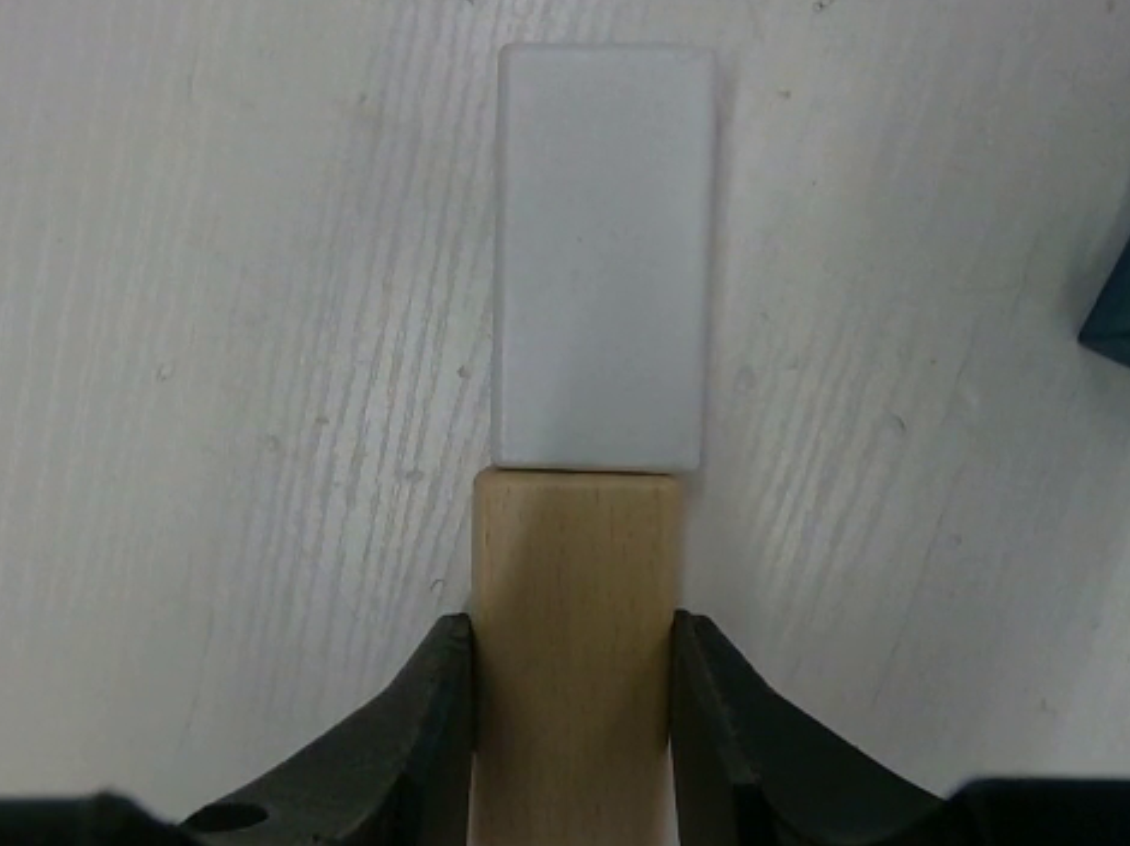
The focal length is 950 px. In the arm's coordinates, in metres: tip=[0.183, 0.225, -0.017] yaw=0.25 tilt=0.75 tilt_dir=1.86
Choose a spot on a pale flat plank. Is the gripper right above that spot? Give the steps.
Pale flat plank: at (602, 255)
Where the gripper would land: (582, 614)
Gap right in the image ~ 0.003 m
Gap up in the image ~ 0.054 m
Image right, in the arm's axes = (cos(yaw), sin(yaw)) = (cos(0.25), sin(0.25)) = (0.969, 0.247)
Image up, in the arm's axes = (-sin(yaw), cos(yaw)) = (-0.247, 0.969)
Move = gap right * image right + gap up * image up = 0.003 * (0.969, 0.247) + 0.054 * (-0.247, 0.969) = (-0.010, 0.053) m
Target = tip + move = (0.183, 0.225) + (-0.010, 0.053) = (0.173, 0.278) m
Length of the move = sqrt((-0.010)**2 + 0.053**2) = 0.054 m
Lined up (within 0.02 m)? 0.054 >= 0.02, so no
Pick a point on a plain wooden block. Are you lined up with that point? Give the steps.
Plain wooden block: at (573, 654)
Where the gripper would land: (582, 614)
Gap right in the image ~ -0.001 m
Gap up in the image ~ -0.003 m
Image right, in the arm's axes = (cos(yaw), sin(yaw)) = (cos(0.25), sin(0.25)) = (0.969, 0.247)
Image up, in the arm's axes = (-sin(yaw), cos(yaw)) = (-0.247, 0.969)
Move = gap right * image right + gap up * image up = -0.001 * (0.969, 0.247) + (-0.003) * (-0.247, 0.969) = (0.000, -0.003) m
Target = tip + move = (0.183, 0.225) + (0.000, -0.003) = (0.183, 0.222) m
Length of the move = sqrt(0.000**2 + (-0.003)**2) = 0.003 m
Lined up (within 0.02 m)? 0.003 < 0.02, so yes
